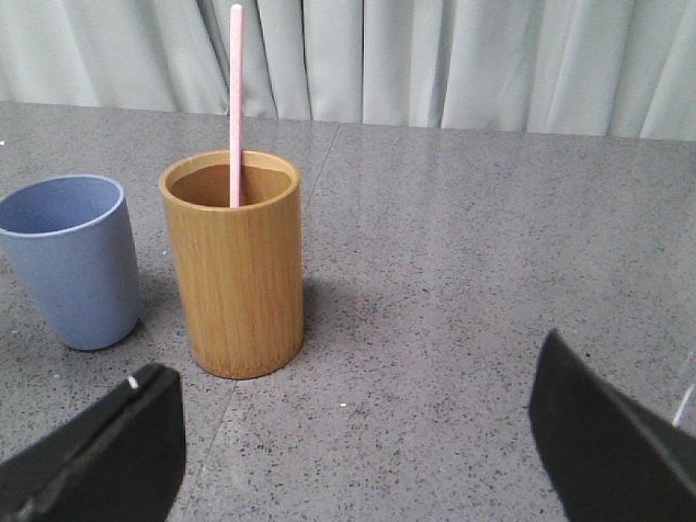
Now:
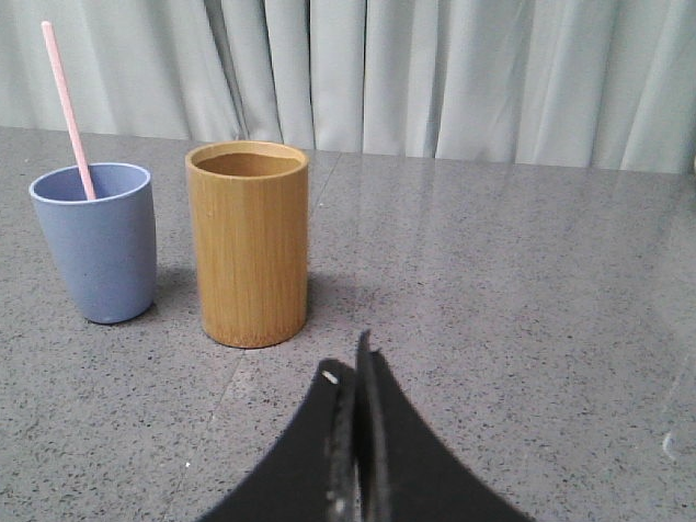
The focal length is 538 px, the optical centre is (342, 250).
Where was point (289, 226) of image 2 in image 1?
[280, 254]
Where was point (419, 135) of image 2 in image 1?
[423, 103]
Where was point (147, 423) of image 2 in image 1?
hidden
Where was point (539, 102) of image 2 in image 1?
[555, 66]
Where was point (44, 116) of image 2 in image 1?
[20, 89]
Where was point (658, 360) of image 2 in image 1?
[683, 383]
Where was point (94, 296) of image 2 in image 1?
[72, 326]
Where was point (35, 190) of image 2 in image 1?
out of view
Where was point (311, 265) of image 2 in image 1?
[308, 270]
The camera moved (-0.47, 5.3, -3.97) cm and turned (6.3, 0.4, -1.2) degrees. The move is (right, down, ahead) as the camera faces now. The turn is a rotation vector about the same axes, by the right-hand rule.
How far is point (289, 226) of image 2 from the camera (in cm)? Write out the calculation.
Match in image 1: (280, 254)
Lens distortion: small
With the camera's turn undone = (280, 254) rotated by (-6.3, -0.4, 1.2) degrees = (275, 312)
Disparity in y = 312 − 226 = 86 px
Pixels from centre = 312 − 250 = 62 px
Depth = (focal length × move down − pixels from centre × move ahead) / disparity = (538 × 5.3 − 62 × (-3.97)) / 86 = (2851.4 − (-246.14)) / 86 = 3097.54 / 86 = 36.0 cm
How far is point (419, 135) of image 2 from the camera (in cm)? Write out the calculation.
Match in image 1: (423, 103)
Lens distortion: small
With the camera's turn undone = (423, 103) rotated by (-6.3, -0.4, 1.2) degrees = (420, 167)
Disparity in y = 167 − 135 = 32 px
Pixels from centre = 167 − 250 = -83 px
Depth = (focal length × move down − pixels from centre × move ahead) / disparity = (538 × 5.3 − (-83) × (-3.97)) / 32 = (2851.4 − 329.51) / 32 = 2521.89 / 32 = 78.8 cm
